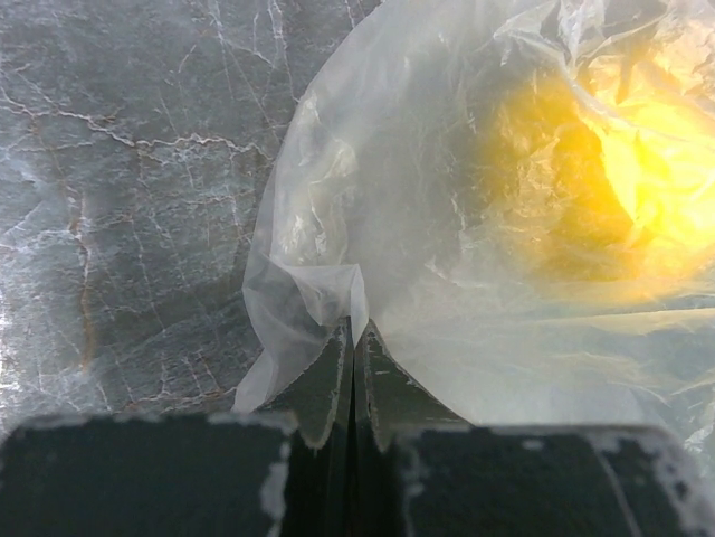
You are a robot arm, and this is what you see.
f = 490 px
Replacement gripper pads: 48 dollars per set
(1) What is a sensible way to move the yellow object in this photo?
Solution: Lift it slowly by the plastic around it, taking care not to tear the thin film.
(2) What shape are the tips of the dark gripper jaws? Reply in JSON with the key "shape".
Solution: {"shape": "tapered"}
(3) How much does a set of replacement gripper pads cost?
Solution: A set of replacement gripper pads costs 48 dollars.
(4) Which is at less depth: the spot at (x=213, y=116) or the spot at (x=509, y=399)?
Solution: The spot at (x=213, y=116)
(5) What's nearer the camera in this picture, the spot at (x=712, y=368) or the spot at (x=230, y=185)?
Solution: The spot at (x=230, y=185)
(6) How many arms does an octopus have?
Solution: An octopus has eight arms.
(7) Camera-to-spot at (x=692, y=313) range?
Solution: 20 cm
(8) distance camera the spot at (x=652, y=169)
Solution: 18 cm
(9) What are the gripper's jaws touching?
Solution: The edge of a translucent plastic bag
